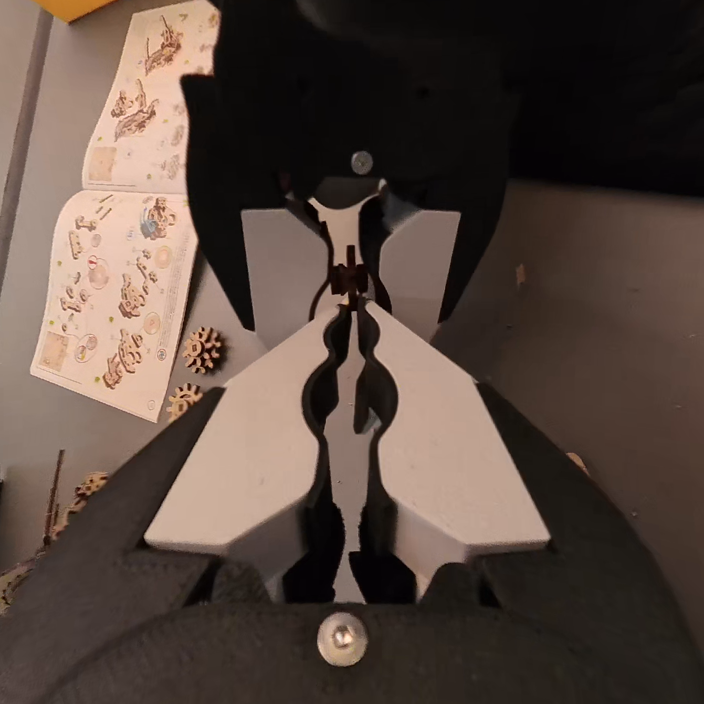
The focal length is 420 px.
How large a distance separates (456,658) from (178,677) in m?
0.031

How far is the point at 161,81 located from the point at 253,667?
1.260ft

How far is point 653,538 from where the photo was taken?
164 millimetres

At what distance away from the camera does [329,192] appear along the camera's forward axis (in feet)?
0.460

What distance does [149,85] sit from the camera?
32.2 centimetres

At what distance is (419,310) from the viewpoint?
0.149m

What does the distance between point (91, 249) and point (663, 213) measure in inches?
13.72

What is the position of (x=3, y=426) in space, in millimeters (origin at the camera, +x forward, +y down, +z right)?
(336, 57, -272)

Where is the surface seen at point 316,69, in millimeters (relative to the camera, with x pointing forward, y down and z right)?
(101, -68, -8)

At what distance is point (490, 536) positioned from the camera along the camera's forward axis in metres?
0.065

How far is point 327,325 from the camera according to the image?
0.390ft

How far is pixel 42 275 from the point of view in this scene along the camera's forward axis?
344mm

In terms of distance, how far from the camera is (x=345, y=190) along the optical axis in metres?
0.140

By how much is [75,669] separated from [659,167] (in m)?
0.225

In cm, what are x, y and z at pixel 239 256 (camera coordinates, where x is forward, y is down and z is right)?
(12.7, -2.9, -3.4)

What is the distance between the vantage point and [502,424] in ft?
0.279
